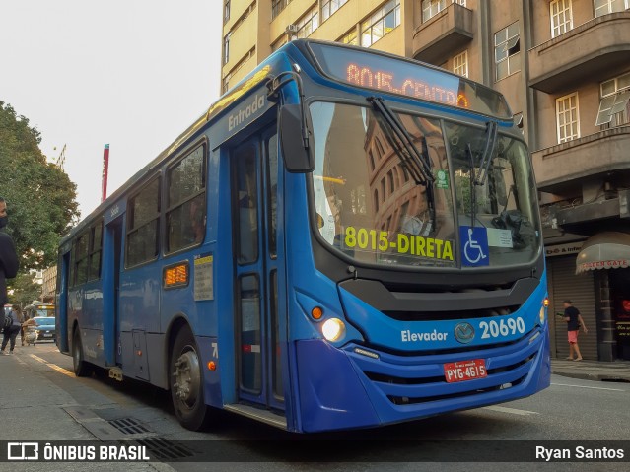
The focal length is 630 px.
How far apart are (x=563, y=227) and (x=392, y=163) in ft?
46.4

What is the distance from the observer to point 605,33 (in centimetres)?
1656

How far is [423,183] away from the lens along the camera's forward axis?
4933mm

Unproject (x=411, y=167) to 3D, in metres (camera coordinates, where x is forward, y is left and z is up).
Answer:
(4.91, -0.76, 0.54)

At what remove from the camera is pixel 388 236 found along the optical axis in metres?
4.70

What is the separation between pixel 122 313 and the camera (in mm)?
8674

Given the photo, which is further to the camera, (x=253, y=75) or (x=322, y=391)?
(x=253, y=75)

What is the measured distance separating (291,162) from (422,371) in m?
1.78

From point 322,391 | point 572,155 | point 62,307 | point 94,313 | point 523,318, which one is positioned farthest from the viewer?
point 572,155

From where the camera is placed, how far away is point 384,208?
474 cm

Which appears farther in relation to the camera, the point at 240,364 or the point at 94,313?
the point at 94,313

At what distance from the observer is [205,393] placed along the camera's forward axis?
5708 mm

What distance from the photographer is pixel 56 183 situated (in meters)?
33.3

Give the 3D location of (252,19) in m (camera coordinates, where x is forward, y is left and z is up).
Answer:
(38.47, 3.81, 13.30)

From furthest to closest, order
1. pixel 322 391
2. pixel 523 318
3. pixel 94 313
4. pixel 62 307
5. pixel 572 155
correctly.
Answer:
1. pixel 572 155
2. pixel 62 307
3. pixel 94 313
4. pixel 523 318
5. pixel 322 391

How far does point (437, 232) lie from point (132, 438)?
340 centimetres

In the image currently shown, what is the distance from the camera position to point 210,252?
18.8 feet

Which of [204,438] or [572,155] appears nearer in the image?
[204,438]

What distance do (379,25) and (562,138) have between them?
444 inches

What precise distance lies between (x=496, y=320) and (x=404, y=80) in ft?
7.06

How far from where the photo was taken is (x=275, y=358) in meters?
4.89

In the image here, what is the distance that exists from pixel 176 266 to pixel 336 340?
110 inches

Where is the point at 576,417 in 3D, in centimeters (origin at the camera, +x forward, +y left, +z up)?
(635, -264, -184)
